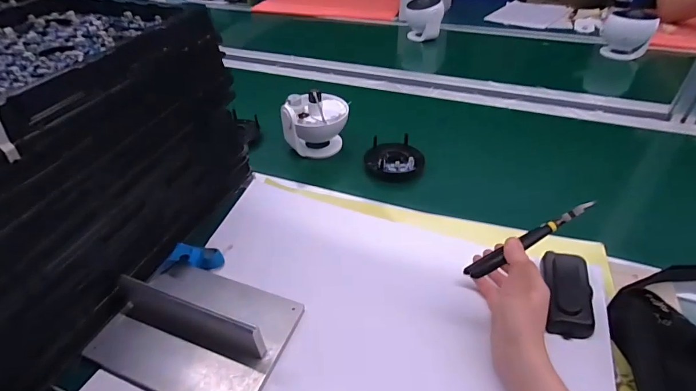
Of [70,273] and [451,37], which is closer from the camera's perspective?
[70,273]

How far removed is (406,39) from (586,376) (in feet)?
3.685

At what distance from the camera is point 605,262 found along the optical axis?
1.576 ft

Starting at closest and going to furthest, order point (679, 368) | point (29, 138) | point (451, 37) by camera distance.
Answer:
point (29, 138) < point (679, 368) < point (451, 37)

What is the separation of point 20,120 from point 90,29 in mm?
228

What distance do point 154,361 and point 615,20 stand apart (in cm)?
128.6

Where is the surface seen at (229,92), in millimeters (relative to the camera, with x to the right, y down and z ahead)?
(-172, -149, 550)

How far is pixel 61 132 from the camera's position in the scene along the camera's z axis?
1.134 feet

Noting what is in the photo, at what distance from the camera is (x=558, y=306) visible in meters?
0.416

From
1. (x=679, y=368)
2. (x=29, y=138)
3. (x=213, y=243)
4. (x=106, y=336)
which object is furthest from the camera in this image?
(x=213, y=243)

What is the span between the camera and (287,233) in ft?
1.805

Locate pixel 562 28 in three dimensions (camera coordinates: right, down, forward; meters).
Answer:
(0.688, -0.536, 1.222)

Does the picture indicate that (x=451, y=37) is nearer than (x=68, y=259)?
No

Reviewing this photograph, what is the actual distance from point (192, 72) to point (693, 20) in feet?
4.784

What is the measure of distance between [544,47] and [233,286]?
1227 millimetres

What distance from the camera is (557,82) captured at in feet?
4.037

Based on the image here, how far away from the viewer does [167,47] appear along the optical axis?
434 mm

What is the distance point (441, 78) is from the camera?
0.957 m

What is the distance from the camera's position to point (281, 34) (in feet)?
4.934

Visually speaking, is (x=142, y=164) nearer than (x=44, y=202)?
No

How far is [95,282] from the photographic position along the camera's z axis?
1.398ft

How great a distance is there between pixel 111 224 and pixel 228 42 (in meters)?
1.226

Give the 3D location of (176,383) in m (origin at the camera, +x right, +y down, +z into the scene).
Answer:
(-0.176, 0.194, 0.391)
